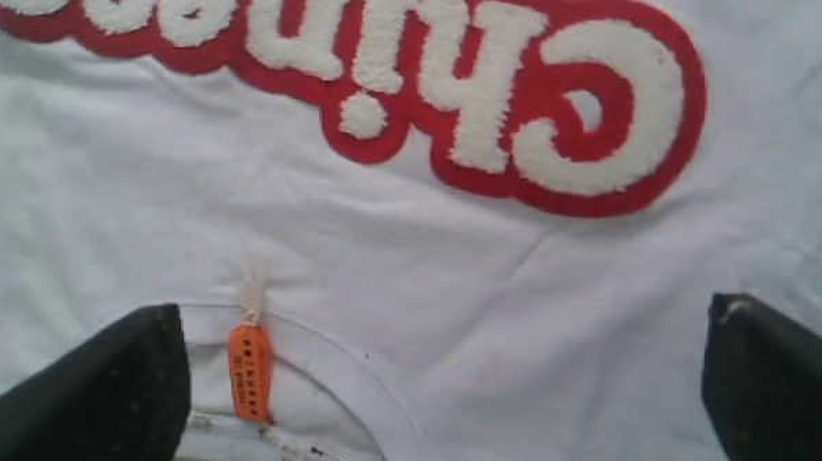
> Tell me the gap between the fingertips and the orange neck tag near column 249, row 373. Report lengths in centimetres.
20.4
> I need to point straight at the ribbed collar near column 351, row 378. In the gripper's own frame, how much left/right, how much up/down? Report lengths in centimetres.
left by 3.9 and down by 12.1
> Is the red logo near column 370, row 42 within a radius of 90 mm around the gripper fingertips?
no
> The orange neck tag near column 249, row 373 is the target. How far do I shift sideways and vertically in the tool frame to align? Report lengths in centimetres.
left by 8.3 and down by 11.6
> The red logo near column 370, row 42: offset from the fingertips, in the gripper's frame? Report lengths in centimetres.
left by 2.8, up by 2.3 and forward by 17.7
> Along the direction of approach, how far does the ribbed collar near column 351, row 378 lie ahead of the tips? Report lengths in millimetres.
148
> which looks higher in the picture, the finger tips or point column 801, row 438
the finger tips
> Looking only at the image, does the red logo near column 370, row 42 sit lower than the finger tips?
no
